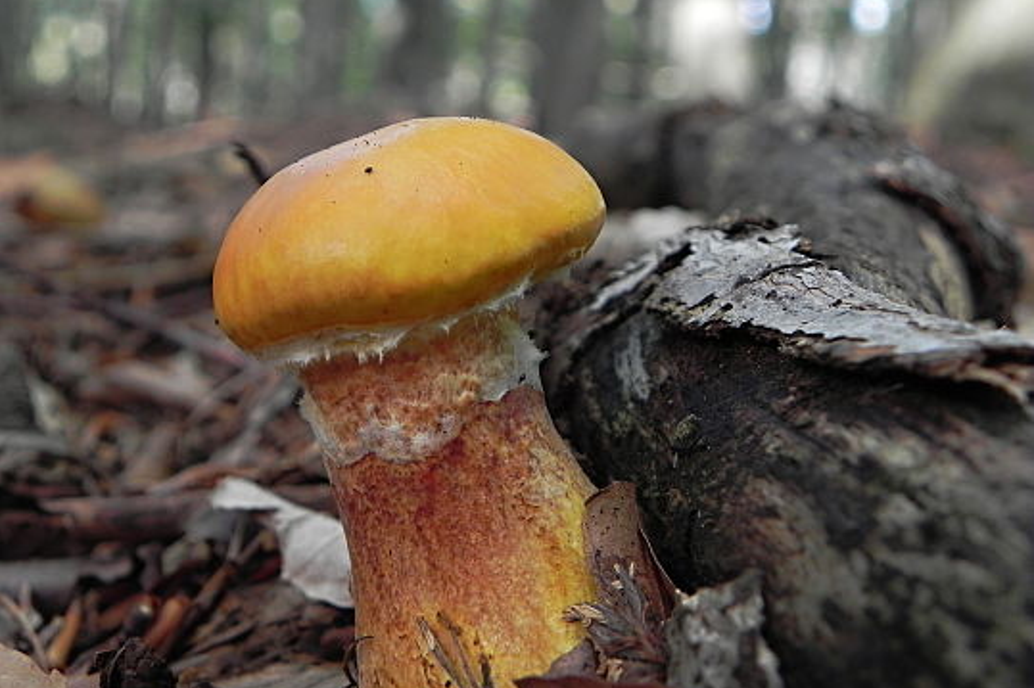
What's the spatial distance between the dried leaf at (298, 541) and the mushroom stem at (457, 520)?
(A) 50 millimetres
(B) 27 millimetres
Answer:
(A)
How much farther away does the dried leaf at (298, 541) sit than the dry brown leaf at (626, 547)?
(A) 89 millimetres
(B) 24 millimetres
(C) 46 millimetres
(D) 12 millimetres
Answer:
(C)
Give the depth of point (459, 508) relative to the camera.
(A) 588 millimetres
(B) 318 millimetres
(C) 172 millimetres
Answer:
(C)
